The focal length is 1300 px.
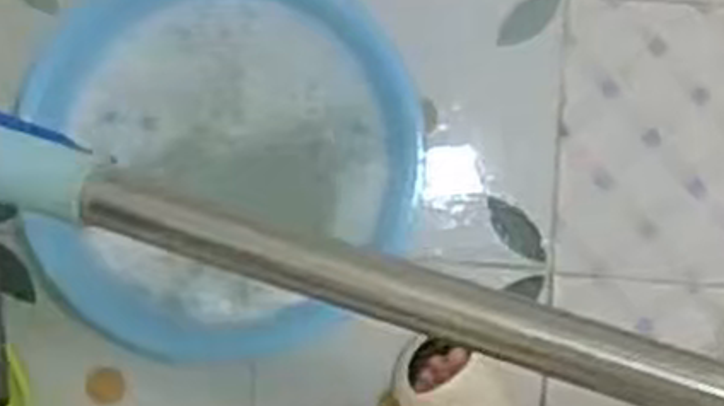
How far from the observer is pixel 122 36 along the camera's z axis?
1.243 m

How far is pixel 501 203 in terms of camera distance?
4.572ft

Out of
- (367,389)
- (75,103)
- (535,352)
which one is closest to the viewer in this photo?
(535,352)

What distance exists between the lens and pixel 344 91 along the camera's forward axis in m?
1.276

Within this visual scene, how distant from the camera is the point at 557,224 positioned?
4.537 feet

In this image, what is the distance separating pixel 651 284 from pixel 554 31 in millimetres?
285

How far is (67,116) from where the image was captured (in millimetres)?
1227

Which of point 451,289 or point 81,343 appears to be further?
point 81,343

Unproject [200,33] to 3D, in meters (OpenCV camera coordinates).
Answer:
(-0.157, -0.165, 1.261)

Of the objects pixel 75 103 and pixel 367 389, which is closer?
pixel 75 103

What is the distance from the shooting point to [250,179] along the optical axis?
4.227ft

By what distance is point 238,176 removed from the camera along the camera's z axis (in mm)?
1288

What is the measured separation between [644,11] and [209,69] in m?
0.462

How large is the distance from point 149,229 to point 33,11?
3.156 feet

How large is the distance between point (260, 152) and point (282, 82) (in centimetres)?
7.3

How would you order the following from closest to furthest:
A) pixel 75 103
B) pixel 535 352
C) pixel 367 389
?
pixel 535 352 → pixel 75 103 → pixel 367 389

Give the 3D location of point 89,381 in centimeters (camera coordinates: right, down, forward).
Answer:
(-27.6, 18.1, 133.1)

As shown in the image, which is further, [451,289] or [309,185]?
[309,185]

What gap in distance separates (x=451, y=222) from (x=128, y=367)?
0.368 m

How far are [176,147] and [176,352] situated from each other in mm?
218

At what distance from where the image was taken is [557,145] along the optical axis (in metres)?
1.384

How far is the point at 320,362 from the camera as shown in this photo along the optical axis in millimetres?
1354

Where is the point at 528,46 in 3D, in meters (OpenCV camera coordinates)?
(0.178, -0.167, 1.382)
